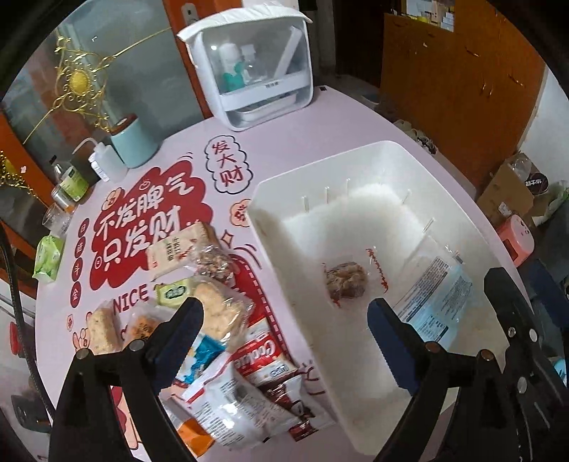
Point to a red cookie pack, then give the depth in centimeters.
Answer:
(262, 355), 22.6 centimeters

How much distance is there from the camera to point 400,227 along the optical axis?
298 millimetres

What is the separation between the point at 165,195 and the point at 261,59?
364 mm

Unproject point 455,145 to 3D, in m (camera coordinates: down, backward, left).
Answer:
(-0.747, -1.191, -1.352)

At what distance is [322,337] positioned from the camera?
0.242 metres

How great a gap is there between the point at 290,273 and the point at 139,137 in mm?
516

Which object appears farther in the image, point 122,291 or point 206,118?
point 206,118

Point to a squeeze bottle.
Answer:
(101, 164)

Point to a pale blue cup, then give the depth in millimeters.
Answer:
[133, 142], 425 millimeters

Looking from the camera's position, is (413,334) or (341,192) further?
(341,192)

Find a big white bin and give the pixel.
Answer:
(270,256)

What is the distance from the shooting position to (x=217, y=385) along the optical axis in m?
0.179

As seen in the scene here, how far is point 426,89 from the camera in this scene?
3.747ft

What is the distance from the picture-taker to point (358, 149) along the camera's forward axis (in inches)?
10.63

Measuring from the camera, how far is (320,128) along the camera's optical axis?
44.8 cm

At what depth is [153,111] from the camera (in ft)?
1.582

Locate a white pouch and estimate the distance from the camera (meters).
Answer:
[234,398], 0.168 meters

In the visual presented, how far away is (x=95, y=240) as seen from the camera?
0.378 m

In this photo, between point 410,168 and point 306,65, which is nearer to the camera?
point 410,168

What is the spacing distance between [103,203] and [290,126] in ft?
1.743

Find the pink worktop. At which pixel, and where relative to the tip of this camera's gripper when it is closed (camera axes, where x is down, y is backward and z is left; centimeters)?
(284,142), offset (-24.4, -30.1, -0.4)

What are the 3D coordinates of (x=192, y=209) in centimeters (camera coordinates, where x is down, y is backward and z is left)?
(-5.8, -37.1, 16.4)

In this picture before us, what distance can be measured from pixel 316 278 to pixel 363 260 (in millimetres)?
70
